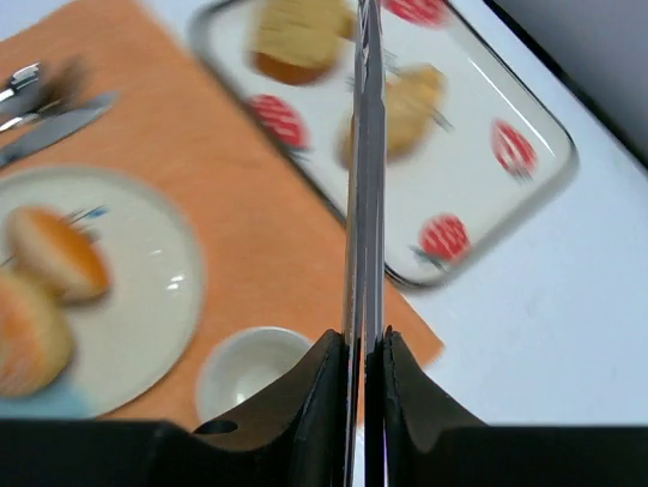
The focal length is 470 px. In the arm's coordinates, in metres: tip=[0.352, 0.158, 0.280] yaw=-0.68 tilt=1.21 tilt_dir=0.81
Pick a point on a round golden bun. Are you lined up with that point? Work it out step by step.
Round golden bun: pixel (36, 336)
Where the gripper would land if lowered straight down: (308, 402)
Gap right in the image: about -0.187 m
Gap up in the image: about 0.034 m
Image right, in the arm's axes = (cos(yaw), sin(yaw)) = (cos(-0.68), sin(-0.68)) = (0.778, -0.629)
Image up, in the arm's axes = (-sin(yaw), cos(yaw)) = (0.629, 0.778)
Move = gap right * image right + gap up * image up = -0.187 * (0.778, -0.629) + 0.034 * (0.629, 0.778) = (-0.124, 0.144) m
Goal = tip + move = (0.352, 0.158) + (-0.124, 0.144) = (0.228, 0.302) m
Distance to move = sqrt((-0.124)^2 + 0.144^2) = 0.190 m
Lined up (within 0.02 m)? 0.190 >= 0.02, so no
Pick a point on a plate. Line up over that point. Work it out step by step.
Plate: pixel (132, 334)
Where the gripper would land if lowered straight down: (308, 402)
Gap right in the image: about -0.141 m
Gap up in the image: about 0.048 m
Image right, in the arm's axes = (cos(yaw), sin(yaw)) = (cos(-0.68), sin(-0.68)) = (0.778, -0.629)
Image up, in the arm's axes = (-sin(yaw), cos(yaw)) = (0.629, 0.778)
Move = gap right * image right + gap up * image up = -0.141 * (0.778, -0.629) + 0.048 * (0.629, 0.778) = (-0.080, 0.126) m
Goal = tip + move = (0.352, 0.158) + (-0.080, 0.126) = (0.272, 0.284) m
Distance to move = sqrt((-0.080)^2 + 0.126^2) = 0.149 m
Lined up to begin with (within 0.02 m)? 0.149 >= 0.02, so no
